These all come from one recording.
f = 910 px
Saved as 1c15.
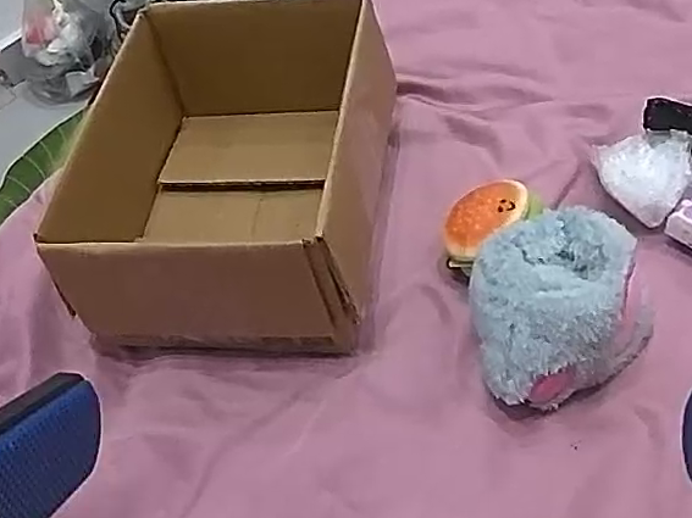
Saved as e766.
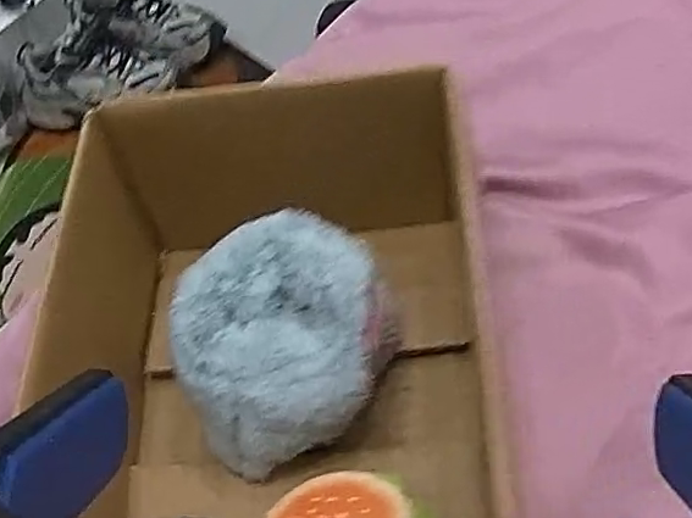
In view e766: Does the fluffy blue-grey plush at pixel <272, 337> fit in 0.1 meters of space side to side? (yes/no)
Yes
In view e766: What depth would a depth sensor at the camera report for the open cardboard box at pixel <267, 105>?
0.379 meters
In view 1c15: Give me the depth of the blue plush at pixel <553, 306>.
0.409 meters
